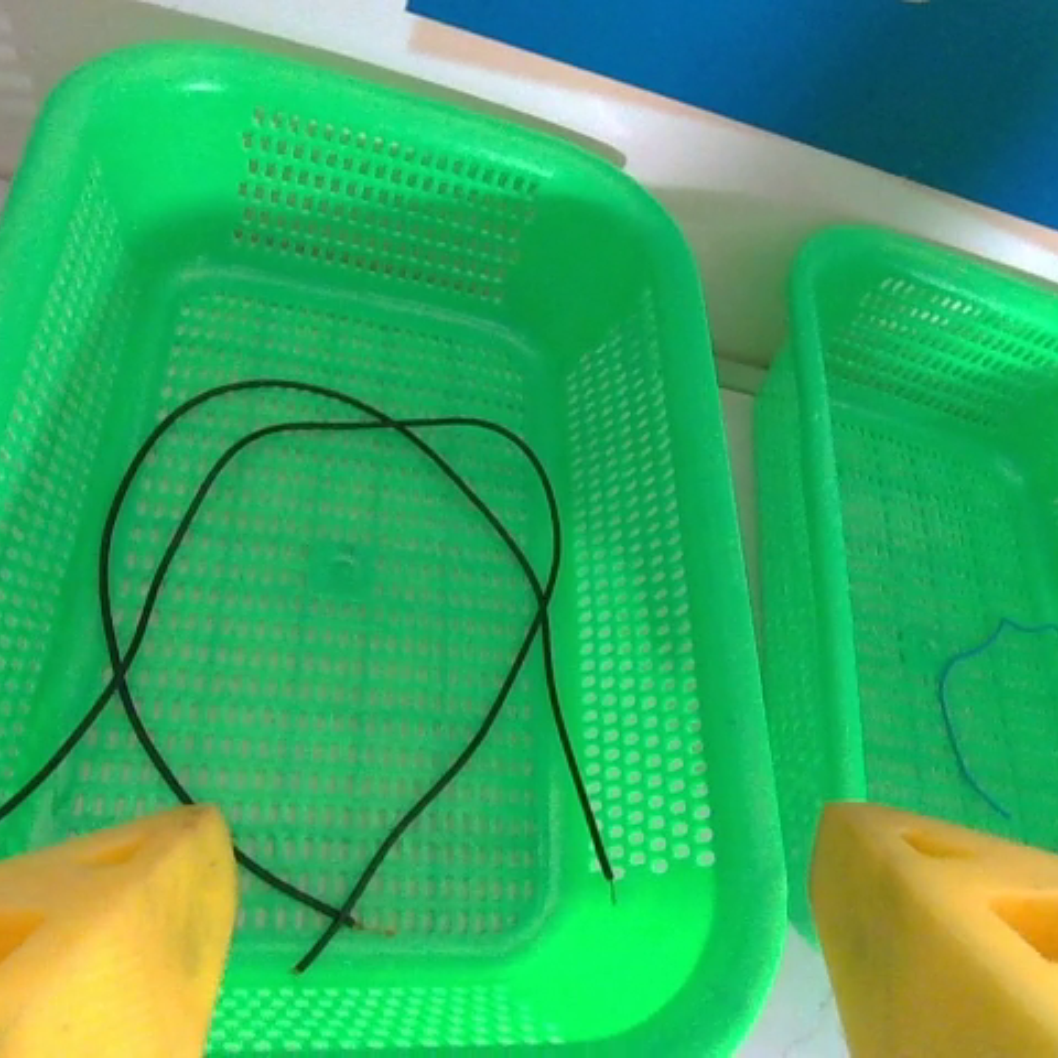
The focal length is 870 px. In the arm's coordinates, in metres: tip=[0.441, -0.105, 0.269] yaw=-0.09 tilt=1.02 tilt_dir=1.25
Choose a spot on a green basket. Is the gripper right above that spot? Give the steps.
Green basket: at (225, 214)
Where the gripper would land: (278, 975)
Offset right in the picture ≈ -0.065 m
Offset up in the picture ≈ 0.305 m
Picture right, in the arm's axes = (cos(yaw), sin(yaw)) = (cos(-0.09), sin(-0.09)) = (0.996, -0.090)
Picture up, in the arm's axes = (-sin(yaw), cos(yaw)) = (0.090, 0.996)
Move = offset right × picture right + offset up × picture up = -0.065 × (0.996, -0.090) + 0.305 × (0.090, 0.996) = (-0.037, 0.310) m
New position = tip + move = (0.441, -0.105) + (-0.037, 0.310) = (0.404, 0.205) m
Length of the move = √((-0.037)² + 0.310²) = 0.312 m
Lined up (within 0.02 m)? 0.312 ≥ 0.02, so no
